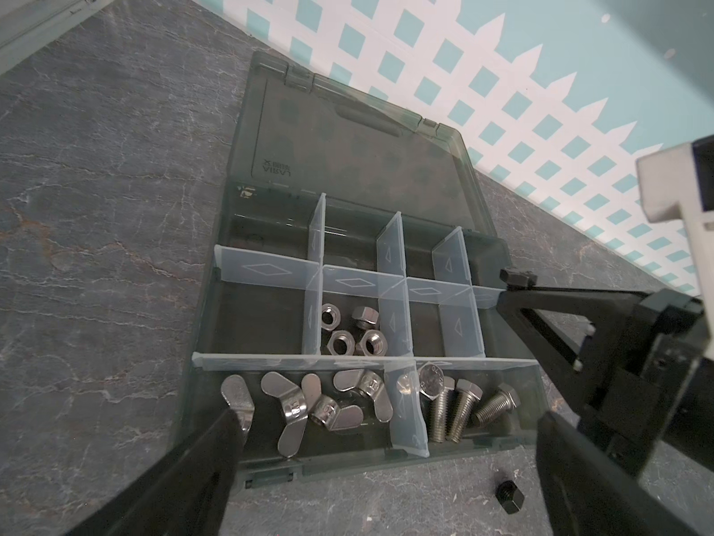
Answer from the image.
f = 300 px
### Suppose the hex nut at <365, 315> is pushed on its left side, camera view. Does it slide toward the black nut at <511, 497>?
Yes.

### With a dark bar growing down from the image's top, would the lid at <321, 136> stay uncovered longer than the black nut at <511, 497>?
No.

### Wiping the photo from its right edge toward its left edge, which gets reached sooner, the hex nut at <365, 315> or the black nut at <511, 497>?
The black nut.

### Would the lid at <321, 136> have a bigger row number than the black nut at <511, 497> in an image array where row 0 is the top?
No.

